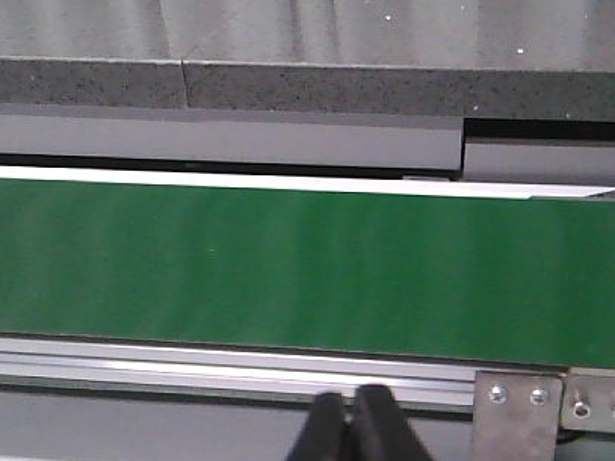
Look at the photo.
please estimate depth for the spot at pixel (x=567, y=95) 0.543 metres.
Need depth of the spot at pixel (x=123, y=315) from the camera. 0.328 metres.
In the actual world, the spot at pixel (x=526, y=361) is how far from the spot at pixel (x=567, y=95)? 0.316 metres.
